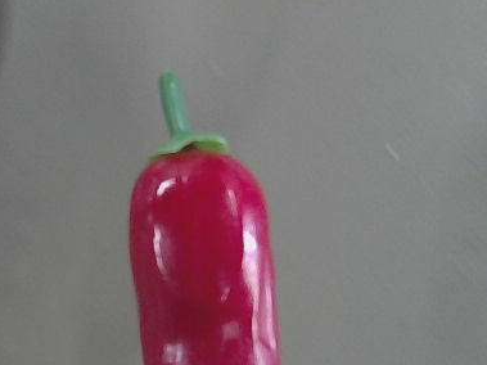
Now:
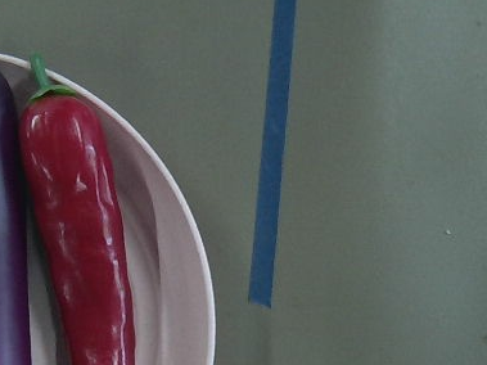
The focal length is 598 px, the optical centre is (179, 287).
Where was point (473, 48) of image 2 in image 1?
out of view
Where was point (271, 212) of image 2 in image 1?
out of view
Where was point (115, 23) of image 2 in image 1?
out of view
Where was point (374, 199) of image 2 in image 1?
out of view
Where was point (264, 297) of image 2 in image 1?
out of view
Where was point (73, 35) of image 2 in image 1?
out of view
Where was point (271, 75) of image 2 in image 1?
out of view
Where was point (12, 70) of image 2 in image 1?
out of view
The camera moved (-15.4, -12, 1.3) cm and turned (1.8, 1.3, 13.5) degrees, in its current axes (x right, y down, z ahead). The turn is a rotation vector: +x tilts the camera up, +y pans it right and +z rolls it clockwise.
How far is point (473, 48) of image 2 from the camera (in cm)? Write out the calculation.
In image 1: out of view, so can't triangulate
Depth ≈ 28.2 cm
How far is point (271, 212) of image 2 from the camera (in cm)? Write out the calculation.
In image 1: out of view, so can't triangulate
Depth ≈ 27.0 cm
